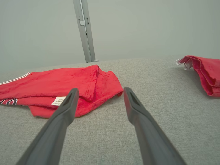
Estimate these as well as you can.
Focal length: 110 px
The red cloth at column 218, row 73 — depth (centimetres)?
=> 24.5 centimetres
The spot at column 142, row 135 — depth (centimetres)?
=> 7.0 centimetres
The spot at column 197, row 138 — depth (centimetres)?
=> 18.3 centimetres
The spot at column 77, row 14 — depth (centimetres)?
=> 62.1 centimetres
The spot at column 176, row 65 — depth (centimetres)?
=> 37.4 centimetres
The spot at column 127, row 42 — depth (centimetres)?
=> 72.7 centimetres
